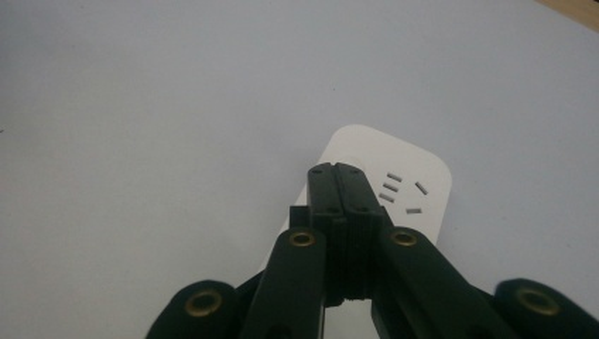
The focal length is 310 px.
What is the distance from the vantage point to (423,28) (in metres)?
0.272

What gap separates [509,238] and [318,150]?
0.125m

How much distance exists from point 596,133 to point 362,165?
0.640 feet

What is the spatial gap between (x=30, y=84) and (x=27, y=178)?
0.082 metres

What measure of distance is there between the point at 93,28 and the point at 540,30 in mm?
390

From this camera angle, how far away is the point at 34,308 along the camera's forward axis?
0.487 feet

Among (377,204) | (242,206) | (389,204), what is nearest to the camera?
(377,204)

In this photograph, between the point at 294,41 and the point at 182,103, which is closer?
the point at 182,103

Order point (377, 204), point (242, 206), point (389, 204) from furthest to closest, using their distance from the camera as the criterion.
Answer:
point (242, 206) → point (389, 204) → point (377, 204)

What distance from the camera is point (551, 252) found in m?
0.176

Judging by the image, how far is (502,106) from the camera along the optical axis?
0.230 meters

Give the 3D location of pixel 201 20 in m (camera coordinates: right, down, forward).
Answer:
(-0.084, -0.128, 0.264)

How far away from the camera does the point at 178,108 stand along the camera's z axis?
0.705 ft

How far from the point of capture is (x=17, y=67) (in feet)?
0.741

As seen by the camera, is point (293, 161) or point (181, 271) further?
point (293, 161)

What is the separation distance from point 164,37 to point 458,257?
0.267 m

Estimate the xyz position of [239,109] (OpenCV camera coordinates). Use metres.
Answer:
(-0.042, -0.042, 0.216)

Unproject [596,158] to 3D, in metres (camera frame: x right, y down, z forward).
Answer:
(0.205, -0.007, 0.211)

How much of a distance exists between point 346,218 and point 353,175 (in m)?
0.024

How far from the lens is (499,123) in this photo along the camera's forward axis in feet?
0.727

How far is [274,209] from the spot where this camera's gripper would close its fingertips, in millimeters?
74

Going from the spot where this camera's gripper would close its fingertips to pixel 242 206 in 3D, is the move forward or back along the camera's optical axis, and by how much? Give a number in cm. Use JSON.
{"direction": "forward", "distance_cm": 6.8}

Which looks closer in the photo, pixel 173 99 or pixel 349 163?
pixel 349 163

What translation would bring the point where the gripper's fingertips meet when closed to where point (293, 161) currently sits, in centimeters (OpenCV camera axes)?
(-1.3, -1.1, 8.5)

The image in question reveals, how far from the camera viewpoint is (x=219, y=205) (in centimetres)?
18.0

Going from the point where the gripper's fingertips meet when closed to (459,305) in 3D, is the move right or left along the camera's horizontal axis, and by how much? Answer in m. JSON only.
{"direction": "right", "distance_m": 0.018}

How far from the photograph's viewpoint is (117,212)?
175 millimetres
